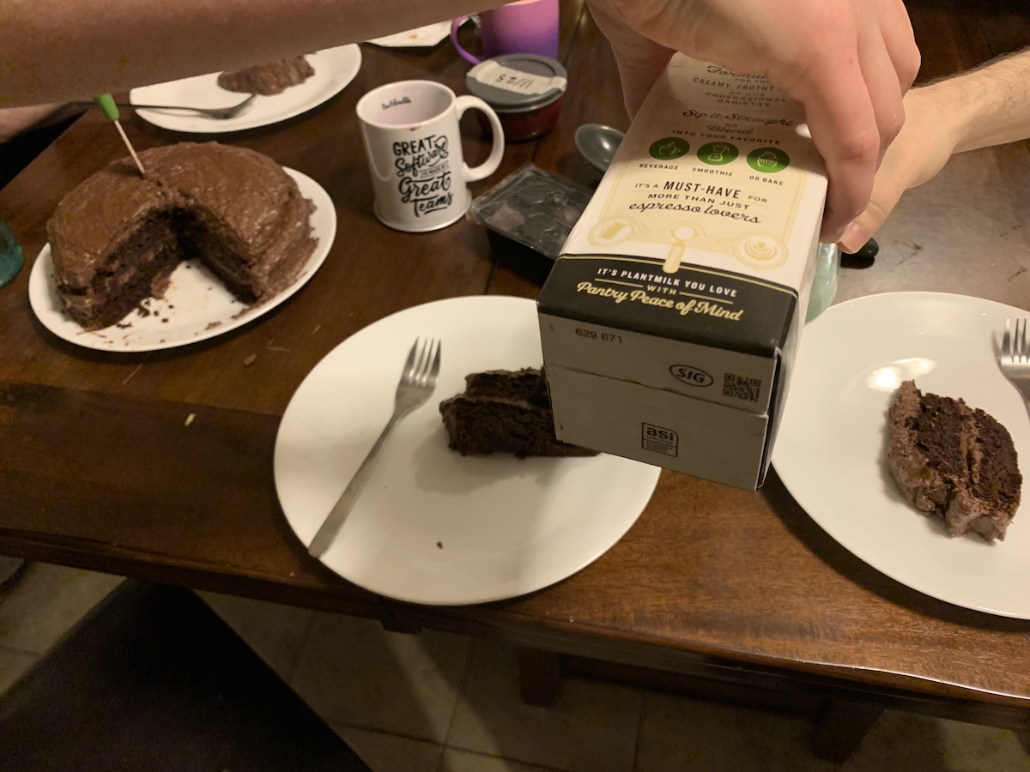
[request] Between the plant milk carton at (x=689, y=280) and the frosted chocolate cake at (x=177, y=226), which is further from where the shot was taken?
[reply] The frosted chocolate cake, by depth.
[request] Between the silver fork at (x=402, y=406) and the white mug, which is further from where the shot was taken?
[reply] The white mug, by depth.
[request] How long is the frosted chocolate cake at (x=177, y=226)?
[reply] I make the frosted chocolate cake at (x=177, y=226) about 20.6 centimeters.
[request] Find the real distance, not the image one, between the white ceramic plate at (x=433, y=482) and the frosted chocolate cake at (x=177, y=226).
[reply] Close to 35.4 centimeters.
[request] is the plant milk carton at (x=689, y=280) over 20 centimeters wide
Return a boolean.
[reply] false
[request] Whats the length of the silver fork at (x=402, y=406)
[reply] Around 16.1 centimeters, longest side.
